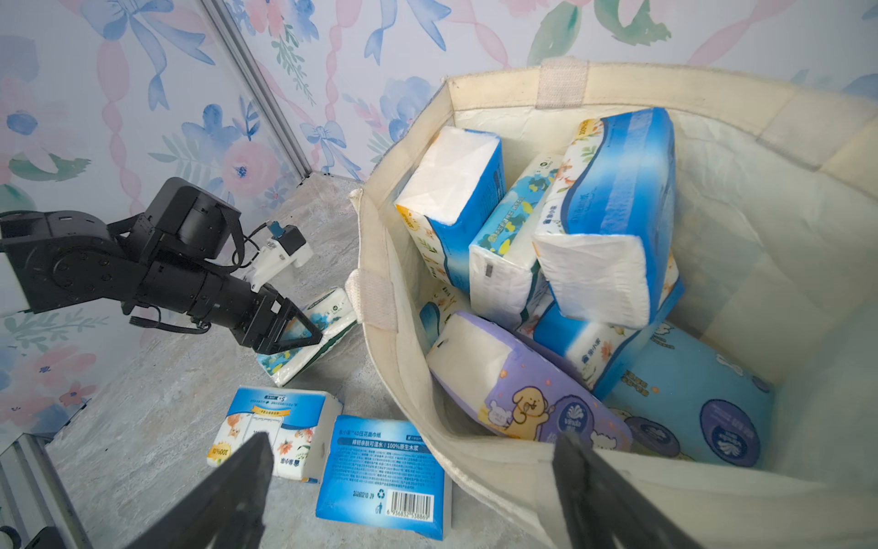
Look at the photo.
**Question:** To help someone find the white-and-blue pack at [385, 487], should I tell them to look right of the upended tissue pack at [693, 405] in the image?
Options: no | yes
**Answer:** no

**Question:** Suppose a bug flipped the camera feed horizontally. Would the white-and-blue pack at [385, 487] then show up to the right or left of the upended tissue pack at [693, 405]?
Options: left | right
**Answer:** right

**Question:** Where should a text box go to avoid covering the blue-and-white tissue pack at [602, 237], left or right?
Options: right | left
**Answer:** left

